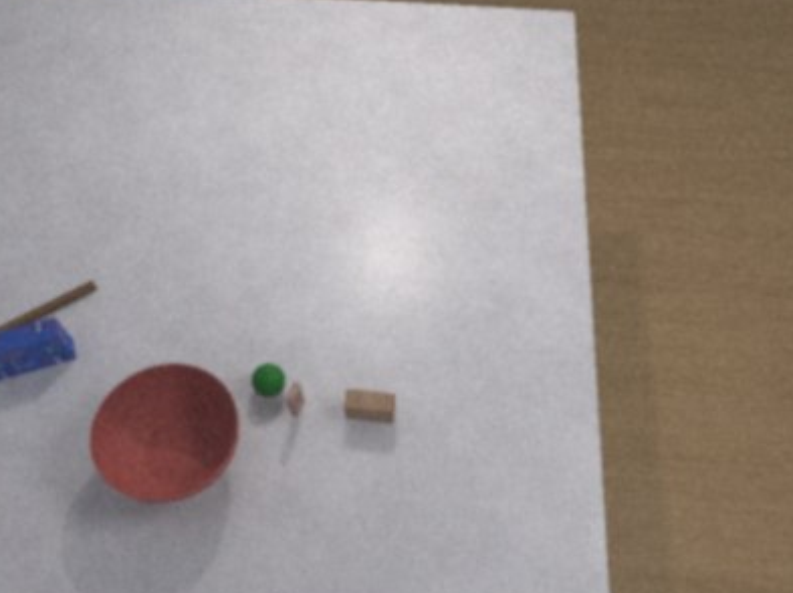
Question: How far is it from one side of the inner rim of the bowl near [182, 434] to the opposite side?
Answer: 15.1 centimeters

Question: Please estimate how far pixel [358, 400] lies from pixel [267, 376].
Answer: 10.7 centimeters

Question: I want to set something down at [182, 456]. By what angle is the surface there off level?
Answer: 0°

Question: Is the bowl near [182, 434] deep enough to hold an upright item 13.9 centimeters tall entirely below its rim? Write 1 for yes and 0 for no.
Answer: 0

